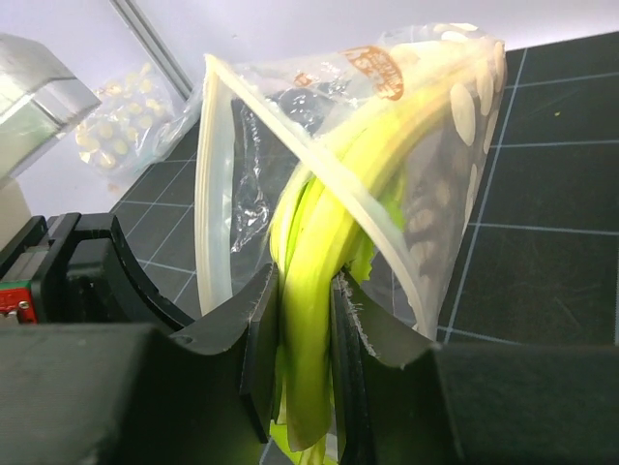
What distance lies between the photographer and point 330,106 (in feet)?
0.460

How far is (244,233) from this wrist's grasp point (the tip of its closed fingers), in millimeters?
31

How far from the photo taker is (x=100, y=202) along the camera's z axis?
2.432 feet

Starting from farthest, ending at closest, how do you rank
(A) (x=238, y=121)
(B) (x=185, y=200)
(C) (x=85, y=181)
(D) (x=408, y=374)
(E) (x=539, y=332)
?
(C) (x=85, y=181) > (B) (x=185, y=200) > (E) (x=539, y=332) > (A) (x=238, y=121) > (D) (x=408, y=374)

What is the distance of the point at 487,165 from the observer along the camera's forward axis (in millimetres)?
386

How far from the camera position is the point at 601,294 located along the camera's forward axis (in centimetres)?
26.6

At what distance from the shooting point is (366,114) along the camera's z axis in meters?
0.134

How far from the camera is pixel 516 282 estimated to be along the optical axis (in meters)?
0.296

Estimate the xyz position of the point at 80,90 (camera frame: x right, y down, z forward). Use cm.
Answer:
(-6.1, -3.8, 10.0)

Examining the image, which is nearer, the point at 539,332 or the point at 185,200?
the point at 539,332

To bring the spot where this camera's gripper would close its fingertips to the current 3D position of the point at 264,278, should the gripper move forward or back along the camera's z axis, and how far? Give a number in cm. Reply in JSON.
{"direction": "back", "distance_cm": 2.4}

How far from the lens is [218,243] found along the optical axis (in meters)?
0.157

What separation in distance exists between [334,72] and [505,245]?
0.245m

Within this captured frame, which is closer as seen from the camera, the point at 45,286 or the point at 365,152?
the point at 45,286

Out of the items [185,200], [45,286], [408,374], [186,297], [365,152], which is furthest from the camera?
[185,200]

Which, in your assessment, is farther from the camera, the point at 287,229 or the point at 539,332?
the point at 539,332

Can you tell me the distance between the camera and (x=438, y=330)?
0.980ft

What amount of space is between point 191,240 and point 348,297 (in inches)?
17.99

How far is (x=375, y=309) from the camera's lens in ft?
0.321

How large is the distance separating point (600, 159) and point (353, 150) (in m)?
0.325

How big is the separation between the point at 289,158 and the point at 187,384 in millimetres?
110

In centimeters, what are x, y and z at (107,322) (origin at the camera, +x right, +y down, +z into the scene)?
(-6.5, 2.9, 12.0)

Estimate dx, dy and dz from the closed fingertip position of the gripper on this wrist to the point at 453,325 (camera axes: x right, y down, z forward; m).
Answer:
(0.114, 0.056, 0.146)

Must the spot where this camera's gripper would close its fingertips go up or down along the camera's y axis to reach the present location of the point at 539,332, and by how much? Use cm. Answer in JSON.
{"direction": "down", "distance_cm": 5.4}

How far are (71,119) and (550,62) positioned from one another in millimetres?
524

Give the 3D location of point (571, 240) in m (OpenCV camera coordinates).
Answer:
(0.208, 0.007, 0.299)

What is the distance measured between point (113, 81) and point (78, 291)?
2.539 ft
